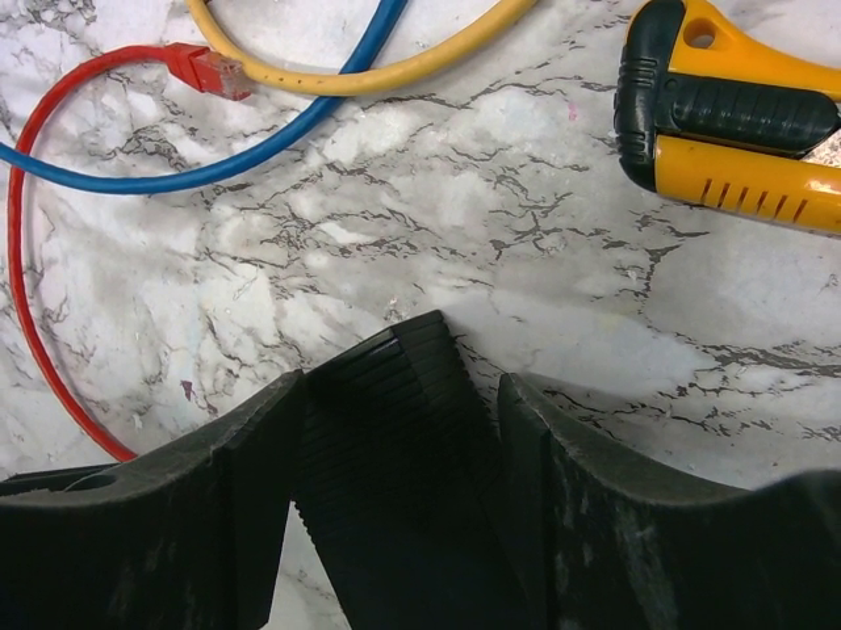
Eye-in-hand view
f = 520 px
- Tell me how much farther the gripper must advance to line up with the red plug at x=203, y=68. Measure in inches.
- ~3.9 inches
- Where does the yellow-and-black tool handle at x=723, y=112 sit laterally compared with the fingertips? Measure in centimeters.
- Right 6.5 centimeters
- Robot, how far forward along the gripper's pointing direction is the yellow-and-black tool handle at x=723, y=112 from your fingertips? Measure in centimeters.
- ~1.4 centimeters
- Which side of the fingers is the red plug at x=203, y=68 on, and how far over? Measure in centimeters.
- Left 7.0 centimeters
